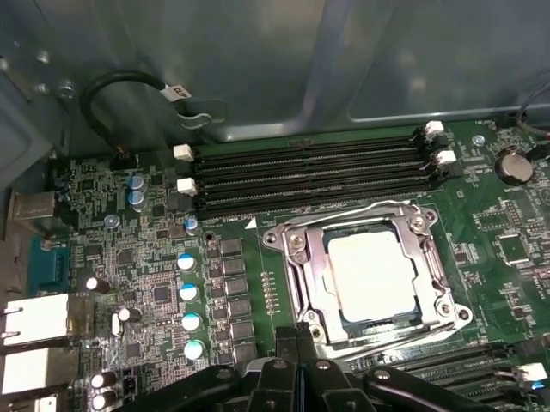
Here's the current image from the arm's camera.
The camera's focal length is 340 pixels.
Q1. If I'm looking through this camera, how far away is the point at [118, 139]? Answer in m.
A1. 0.183 m

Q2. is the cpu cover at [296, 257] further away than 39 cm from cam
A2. no

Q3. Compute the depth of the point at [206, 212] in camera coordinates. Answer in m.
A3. 0.179 m

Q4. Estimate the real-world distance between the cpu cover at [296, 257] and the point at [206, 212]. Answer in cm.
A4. 5.3 cm

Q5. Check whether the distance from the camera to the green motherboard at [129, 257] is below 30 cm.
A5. yes

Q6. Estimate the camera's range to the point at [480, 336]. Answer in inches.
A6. 6.9 in

